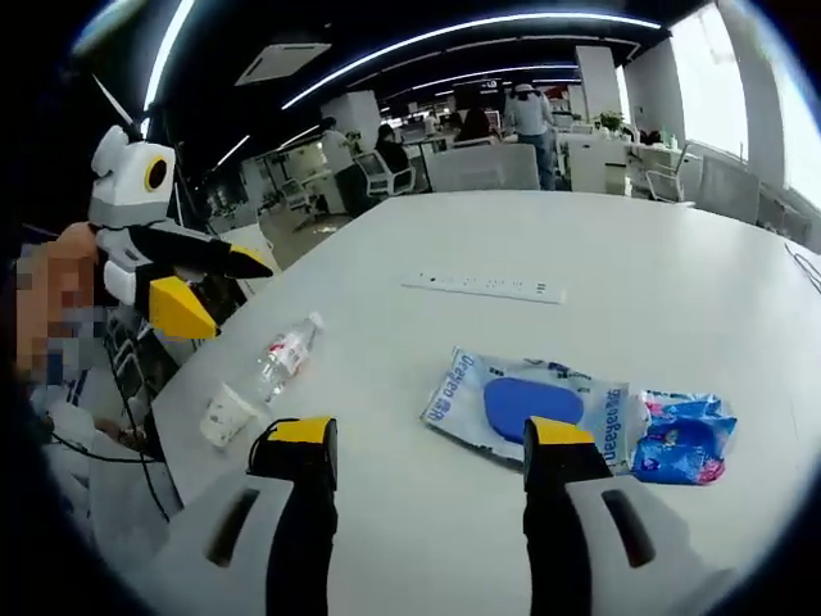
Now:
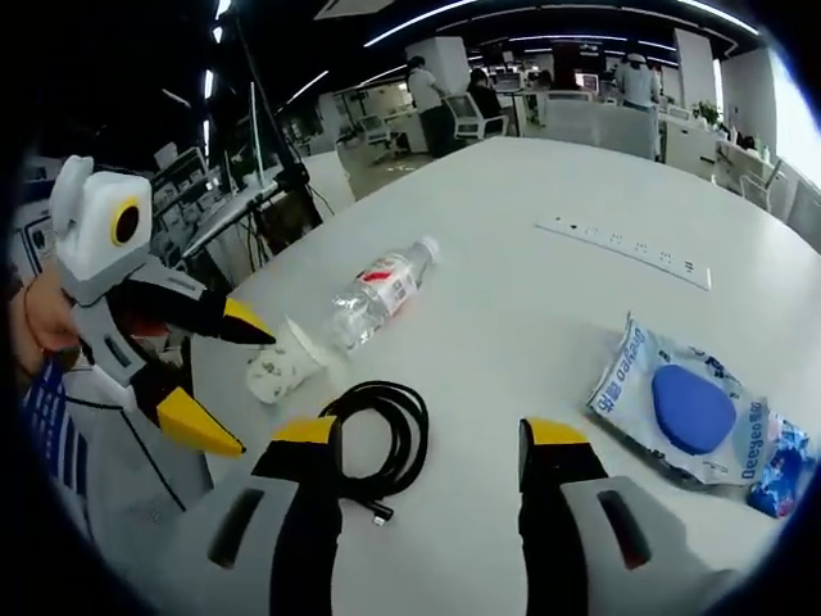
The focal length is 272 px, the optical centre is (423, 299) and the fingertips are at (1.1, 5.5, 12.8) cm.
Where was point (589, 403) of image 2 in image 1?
[422, 417]
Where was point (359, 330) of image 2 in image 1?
[272, 387]
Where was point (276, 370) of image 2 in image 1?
[220, 420]
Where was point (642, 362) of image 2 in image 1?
[471, 380]
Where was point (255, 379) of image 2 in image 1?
[207, 427]
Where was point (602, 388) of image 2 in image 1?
[430, 404]
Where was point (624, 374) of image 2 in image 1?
[451, 391]
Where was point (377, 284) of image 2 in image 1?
[278, 352]
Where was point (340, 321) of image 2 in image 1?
[258, 382]
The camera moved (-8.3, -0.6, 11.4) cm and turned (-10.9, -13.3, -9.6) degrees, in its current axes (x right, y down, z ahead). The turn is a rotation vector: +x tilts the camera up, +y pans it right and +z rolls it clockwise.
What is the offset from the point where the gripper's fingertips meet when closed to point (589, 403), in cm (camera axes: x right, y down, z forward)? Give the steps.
In image 1: (422, 417)
Lens distortion: too large to triangulate
Depth by eye ≈ 17.2 cm
Right of the camera ≈ 13.0 cm
Down from the camera ≈ 8.2 cm
Offset = (right, down, depth) - fingertips = (13.0, 8.2, 17.2) - (1.1, 5.5, 12.8) = (11.9, 2.7, 4.4) cm
Would the fingertips close on that exact spot? no
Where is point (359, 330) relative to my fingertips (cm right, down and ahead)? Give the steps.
In image 1: (272, 387)
Lens distortion: too large to triangulate
Depth by eye ≈ 27.8 cm
Right of the camera ≈ -6.7 cm
Down from the camera ≈ 3.3 cm
Offset = (right, down, depth) - fingertips = (-6.7, 3.3, 27.8) - (1.1, 5.5, 12.8) = (-7.8, -2.2, 15.0) cm
Would the fingertips close on that exact spot? no
